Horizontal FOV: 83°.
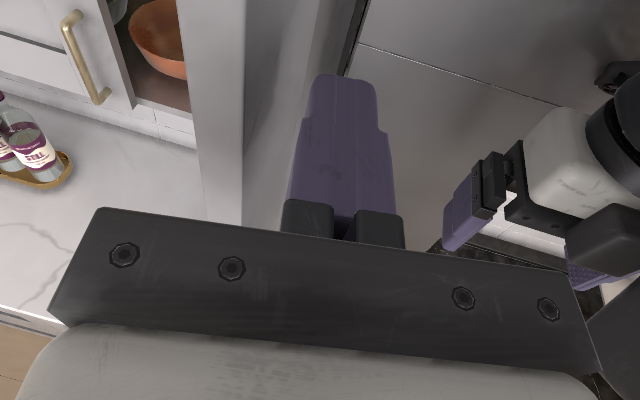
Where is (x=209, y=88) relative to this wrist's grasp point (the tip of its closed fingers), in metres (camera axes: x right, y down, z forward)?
(-0.038, -0.006, -0.018)

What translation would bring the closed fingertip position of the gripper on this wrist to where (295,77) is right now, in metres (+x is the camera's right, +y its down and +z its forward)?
(-0.017, -0.032, 0.048)

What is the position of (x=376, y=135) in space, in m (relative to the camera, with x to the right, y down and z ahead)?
(0.015, -0.018, 0.099)

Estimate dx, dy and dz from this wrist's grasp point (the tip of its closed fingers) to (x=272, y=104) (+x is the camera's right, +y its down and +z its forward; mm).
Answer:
(-24, -11, 21)

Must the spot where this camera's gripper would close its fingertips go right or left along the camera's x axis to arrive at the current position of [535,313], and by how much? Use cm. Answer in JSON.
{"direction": "right", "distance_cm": 3.7}

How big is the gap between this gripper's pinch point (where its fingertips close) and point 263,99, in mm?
27

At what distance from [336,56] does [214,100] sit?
30.0 centimetres

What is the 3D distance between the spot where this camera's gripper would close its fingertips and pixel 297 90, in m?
0.075

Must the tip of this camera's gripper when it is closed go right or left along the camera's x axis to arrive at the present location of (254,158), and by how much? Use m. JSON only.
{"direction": "left", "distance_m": 0.032}

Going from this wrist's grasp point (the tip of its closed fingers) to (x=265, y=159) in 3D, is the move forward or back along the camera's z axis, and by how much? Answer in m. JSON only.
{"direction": "forward", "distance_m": 0.048}

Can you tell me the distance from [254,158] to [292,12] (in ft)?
0.188

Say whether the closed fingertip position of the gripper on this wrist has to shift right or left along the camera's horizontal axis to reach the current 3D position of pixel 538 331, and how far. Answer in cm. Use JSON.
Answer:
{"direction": "right", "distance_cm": 3.6}

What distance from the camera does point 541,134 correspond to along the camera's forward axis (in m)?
0.208

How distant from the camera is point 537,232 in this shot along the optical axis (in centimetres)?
120.7

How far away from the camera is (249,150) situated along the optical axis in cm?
13.9

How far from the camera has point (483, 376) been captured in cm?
6.1

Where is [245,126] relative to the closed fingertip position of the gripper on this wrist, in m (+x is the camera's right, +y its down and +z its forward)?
(-0.030, 0.003, -0.007)

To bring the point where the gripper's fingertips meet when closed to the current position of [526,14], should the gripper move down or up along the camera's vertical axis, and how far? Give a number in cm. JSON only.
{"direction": "up", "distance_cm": 9.2}

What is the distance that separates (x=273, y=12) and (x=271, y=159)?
0.092 metres

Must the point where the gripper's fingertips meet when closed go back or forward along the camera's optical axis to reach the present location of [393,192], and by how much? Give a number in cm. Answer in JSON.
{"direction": "back", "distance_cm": 3.9}
